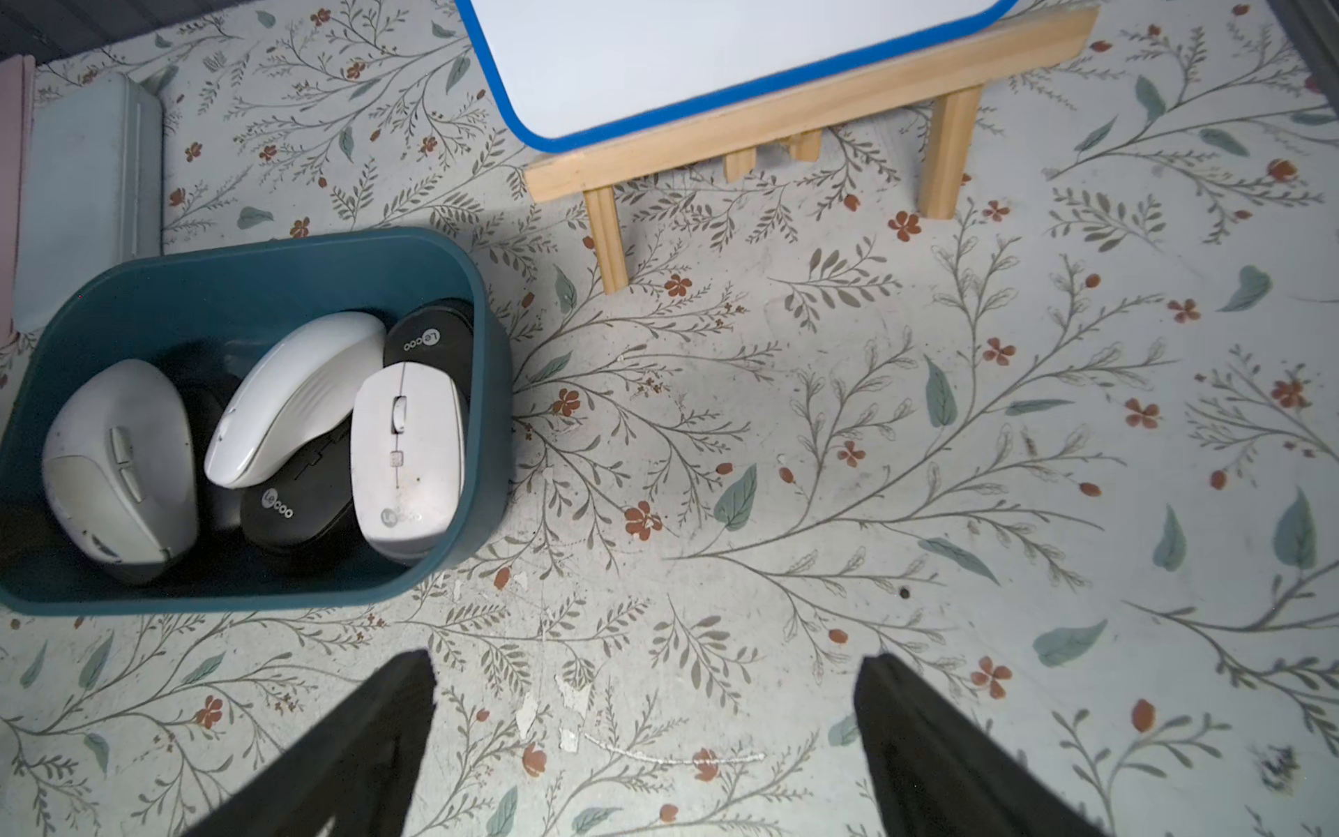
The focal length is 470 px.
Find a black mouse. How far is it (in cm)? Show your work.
Position in the image: (300, 521)
Endpoints: (286, 462), (349, 545)
Size in the image = √((349 − 286)² + (545 − 462)²) = 104 px
Physical size ≈ 5.0 cm
Depth = focal length × physical size ÷ size in the image = 470 × 5.0 ÷ 104 = 22.6 cm
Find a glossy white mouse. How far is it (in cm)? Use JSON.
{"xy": [118, 460], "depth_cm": 21.5}
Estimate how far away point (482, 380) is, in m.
0.209
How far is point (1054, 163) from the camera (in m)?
0.253
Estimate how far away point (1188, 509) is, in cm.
20.4
